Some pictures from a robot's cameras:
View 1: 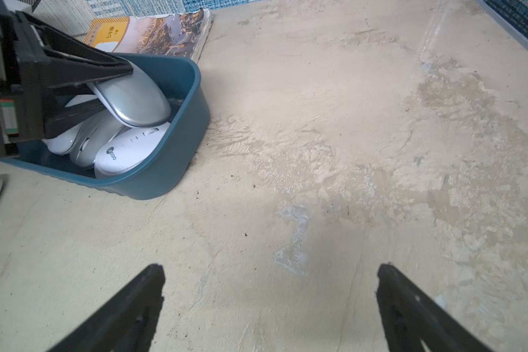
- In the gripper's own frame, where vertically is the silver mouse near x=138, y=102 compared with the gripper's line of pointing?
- Up: 0.022 m.
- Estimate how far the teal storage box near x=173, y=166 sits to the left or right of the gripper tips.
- Left: 0.104 m.
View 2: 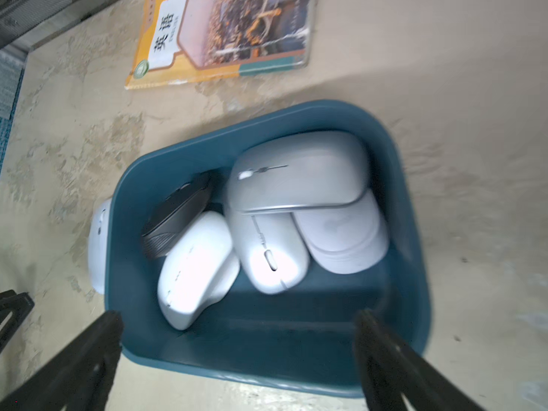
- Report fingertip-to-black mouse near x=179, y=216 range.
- 0.151 m.
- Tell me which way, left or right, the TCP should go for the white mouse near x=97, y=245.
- Left.
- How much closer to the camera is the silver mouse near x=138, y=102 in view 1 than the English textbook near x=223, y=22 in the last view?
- 0.064 m.
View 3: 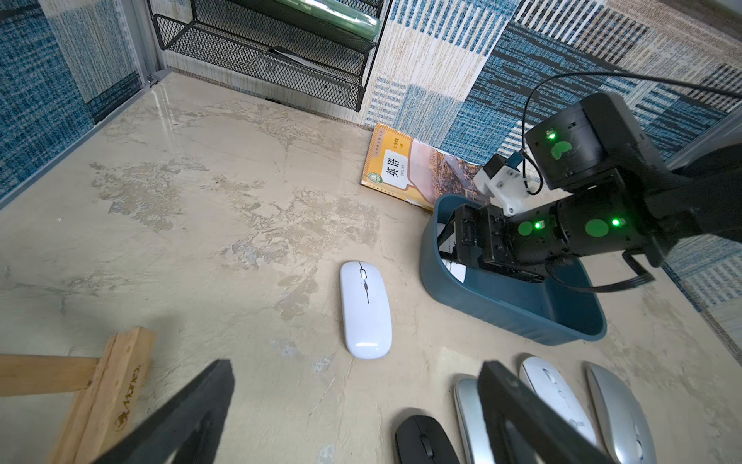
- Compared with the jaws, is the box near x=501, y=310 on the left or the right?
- Right.
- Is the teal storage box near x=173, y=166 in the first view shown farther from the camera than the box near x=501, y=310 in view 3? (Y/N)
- N.
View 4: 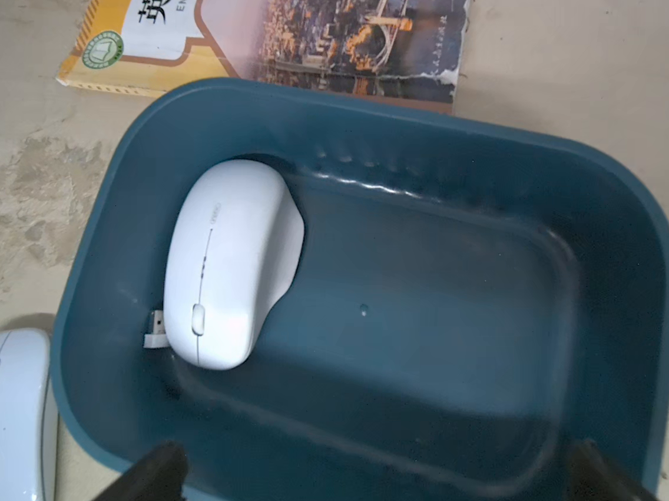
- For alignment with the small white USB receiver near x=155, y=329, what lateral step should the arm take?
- Left: 0.124 m.
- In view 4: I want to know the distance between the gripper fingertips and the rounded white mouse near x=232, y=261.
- 0.144 m.
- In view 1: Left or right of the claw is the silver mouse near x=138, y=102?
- Left.
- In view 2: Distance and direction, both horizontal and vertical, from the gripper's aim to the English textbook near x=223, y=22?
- Left: 0.019 m and up: 0.116 m.
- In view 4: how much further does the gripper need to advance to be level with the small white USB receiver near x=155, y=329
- 0.114 m.
